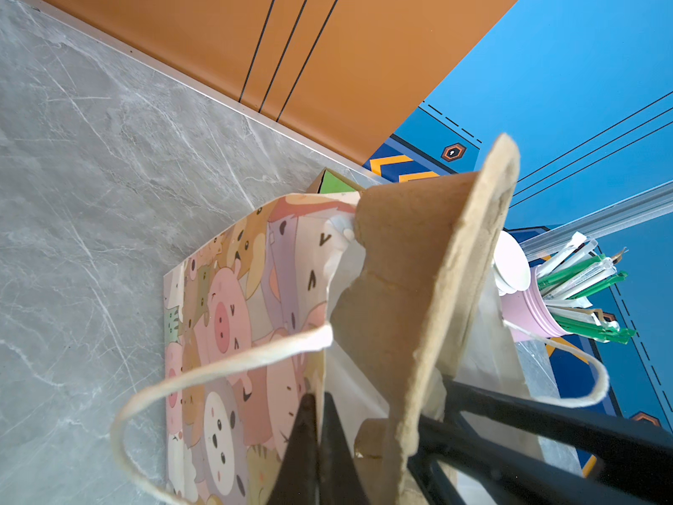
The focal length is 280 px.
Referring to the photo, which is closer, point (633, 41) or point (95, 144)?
point (95, 144)

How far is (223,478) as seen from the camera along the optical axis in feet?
0.546

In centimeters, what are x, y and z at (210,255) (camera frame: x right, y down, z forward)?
(-9.4, 0.2, 20.4)

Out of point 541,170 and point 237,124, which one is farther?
point 541,170

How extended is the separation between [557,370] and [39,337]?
1.000 metres

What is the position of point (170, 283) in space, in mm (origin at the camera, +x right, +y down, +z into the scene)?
(-174, 30, 285)

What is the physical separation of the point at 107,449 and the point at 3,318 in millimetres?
141

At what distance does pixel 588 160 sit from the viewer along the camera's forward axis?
0.608 m

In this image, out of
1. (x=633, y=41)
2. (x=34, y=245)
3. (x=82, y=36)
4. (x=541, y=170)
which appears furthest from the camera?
(x=541, y=170)

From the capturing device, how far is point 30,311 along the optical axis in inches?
9.48

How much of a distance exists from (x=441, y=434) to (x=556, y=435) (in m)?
0.050

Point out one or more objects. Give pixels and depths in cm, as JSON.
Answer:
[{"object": "bag", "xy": [220, 314], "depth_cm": 18.7}]

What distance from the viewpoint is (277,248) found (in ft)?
0.440

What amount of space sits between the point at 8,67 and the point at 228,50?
0.855 ft

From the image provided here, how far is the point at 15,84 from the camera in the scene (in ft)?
0.960

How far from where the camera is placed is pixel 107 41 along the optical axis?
37.6 cm

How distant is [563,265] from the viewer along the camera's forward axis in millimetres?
491

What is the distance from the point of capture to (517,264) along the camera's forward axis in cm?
44.4
